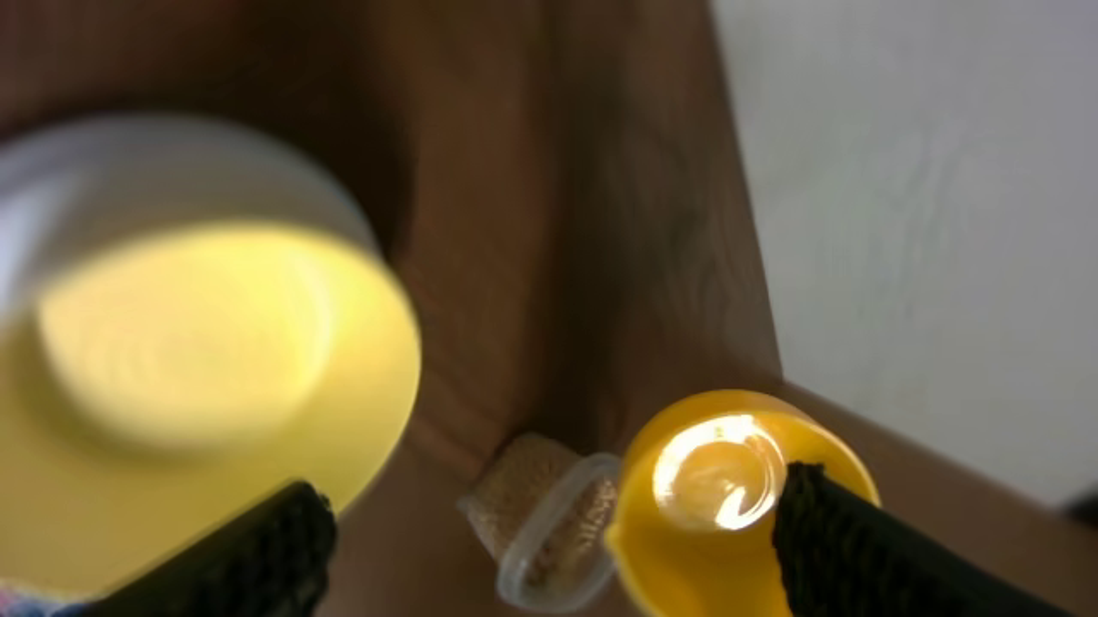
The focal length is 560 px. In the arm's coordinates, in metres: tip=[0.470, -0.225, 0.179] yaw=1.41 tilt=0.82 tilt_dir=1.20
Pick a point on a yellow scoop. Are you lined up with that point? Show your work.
Yellow scoop: pixel (714, 448)
Going straight down, the gripper lands at: (236, 243)
Gap right in the image ≈ 0.063 m
Gap up in the image ≈ -0.035 m
Image right, in the arm's axes = (cos(yaw), sin(yaw)) = (cos(1.41), sin(1.41)) = (0.160, 0.987)
Image up, in the arm's axes = (-sin(yaw), cos(yaw)) = (-0.987, 0.160)
Move = gap right · image right + gap up · image up = 0.063 · (0.160, 0.987) + (-0.035) · (-0.987, 0.160) = (0.045, 0.057) m
Goal = tip + move = (0.470, -0.225) + (0.045, 0.057) = (0.515, -0.168) m
Distance to move = √(0.045² + 0.057²) = 0.073 m
Lined up (within 0.02 m)? 0.073 ≥ 0.02, so no
